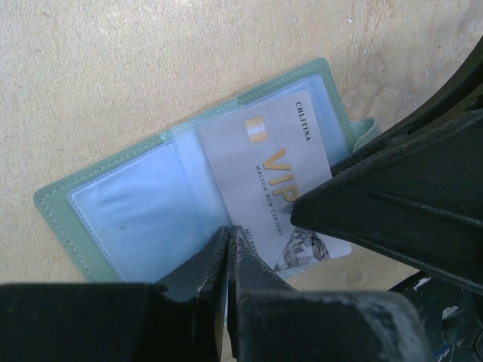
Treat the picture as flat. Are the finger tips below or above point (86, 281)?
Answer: Above
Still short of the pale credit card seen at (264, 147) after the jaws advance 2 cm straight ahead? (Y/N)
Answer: Y
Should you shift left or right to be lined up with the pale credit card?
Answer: Right
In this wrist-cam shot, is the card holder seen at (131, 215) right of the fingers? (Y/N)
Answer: N
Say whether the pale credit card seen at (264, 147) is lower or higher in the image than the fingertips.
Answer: Higher
